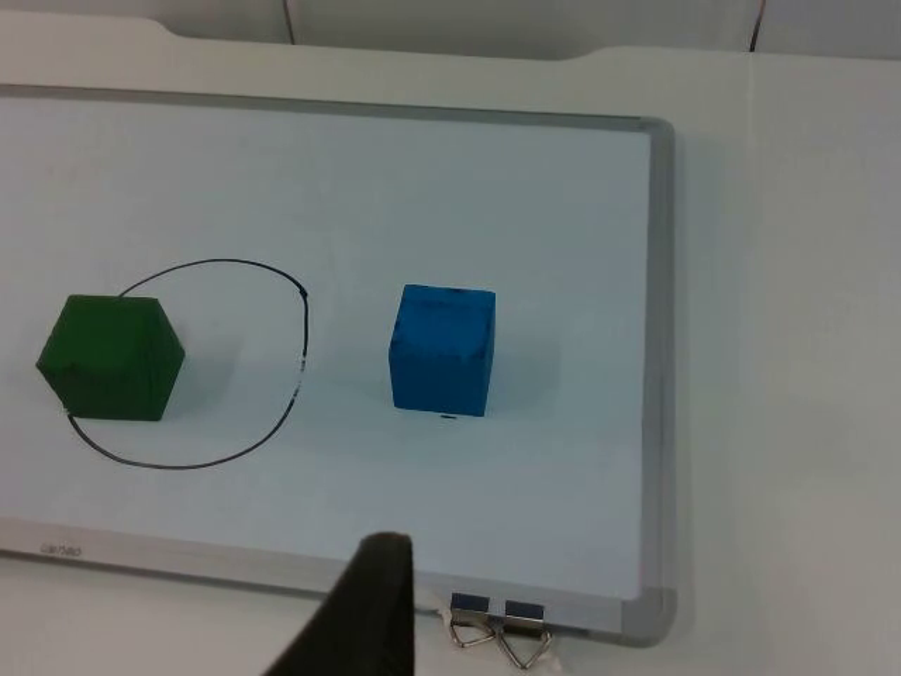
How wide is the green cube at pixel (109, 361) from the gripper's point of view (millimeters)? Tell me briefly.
Width-wise, the green cube at pixel (109, 361) comes in at 74 mm.
